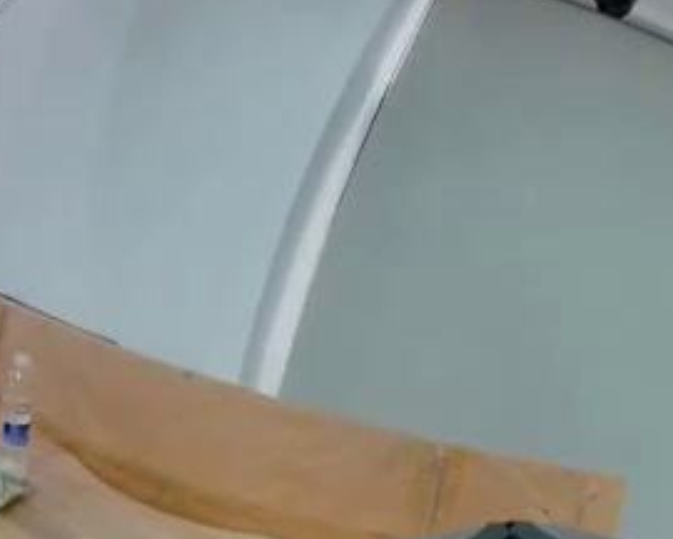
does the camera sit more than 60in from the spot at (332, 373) no
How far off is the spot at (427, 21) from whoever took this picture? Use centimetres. 123.5
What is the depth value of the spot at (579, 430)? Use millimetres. 762
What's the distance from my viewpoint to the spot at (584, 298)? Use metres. 0.847
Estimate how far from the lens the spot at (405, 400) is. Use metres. 0.912
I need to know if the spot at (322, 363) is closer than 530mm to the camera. no
